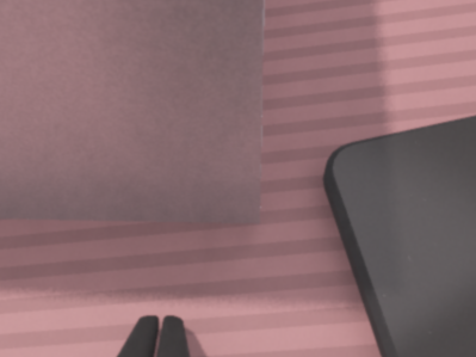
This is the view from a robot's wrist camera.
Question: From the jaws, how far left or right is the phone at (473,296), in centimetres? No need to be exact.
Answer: right: 8 centimetres

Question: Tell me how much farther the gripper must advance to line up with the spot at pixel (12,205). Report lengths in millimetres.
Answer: 23 millimetres

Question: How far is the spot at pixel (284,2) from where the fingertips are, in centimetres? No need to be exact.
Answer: 13 centimetres

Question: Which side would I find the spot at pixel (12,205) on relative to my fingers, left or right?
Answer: left

